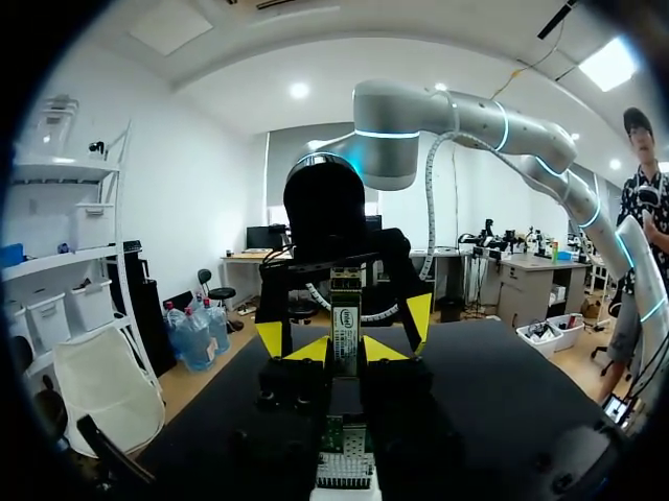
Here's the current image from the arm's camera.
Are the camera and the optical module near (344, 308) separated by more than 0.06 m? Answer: Yes.
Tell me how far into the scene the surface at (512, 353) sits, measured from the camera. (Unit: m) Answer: 0.35 m.
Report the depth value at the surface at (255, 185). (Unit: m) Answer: 3.05 m.
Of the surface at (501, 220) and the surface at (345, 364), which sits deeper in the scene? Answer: The surface at (501, 220).
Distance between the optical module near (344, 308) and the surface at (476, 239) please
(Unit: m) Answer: 2.40 m.
